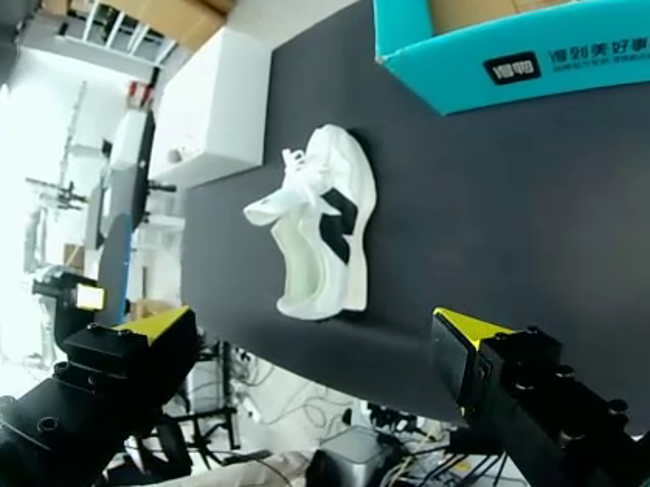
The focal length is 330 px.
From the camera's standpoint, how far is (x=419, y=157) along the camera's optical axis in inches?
16.76

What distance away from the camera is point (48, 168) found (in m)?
3.290

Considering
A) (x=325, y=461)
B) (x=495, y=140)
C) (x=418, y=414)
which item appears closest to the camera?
(x=495, y=140)

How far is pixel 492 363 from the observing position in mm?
70

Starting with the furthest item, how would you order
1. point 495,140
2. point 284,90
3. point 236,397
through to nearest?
1. point 236,397
2. point 284,90
3. point 495,140

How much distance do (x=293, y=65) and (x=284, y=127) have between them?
148mm

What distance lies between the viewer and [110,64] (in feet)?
12.245

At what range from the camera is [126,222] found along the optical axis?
0.972 ft

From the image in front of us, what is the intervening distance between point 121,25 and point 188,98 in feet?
16.028

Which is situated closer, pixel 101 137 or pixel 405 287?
pixel 405 287

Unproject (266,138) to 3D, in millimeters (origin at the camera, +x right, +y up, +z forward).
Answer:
(-128, 225, 677)

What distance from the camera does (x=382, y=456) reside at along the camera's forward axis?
1023 millimetres

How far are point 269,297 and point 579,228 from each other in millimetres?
534

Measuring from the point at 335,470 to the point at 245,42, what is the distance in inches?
54.51

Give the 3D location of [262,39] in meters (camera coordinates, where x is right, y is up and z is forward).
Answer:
(-0.483, 1.576, 2.170)

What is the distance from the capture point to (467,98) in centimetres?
34.1

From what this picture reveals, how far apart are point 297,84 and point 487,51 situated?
456 mm

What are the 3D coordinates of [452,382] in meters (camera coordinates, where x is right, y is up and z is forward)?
(0.040, -0.045, 0.091)

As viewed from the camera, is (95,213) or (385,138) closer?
(385,138)

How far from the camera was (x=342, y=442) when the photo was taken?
1104 mm

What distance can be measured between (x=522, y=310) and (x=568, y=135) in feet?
0.680

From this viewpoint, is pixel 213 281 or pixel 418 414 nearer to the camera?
pixel 418 414

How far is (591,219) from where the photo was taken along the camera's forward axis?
0.886 ft
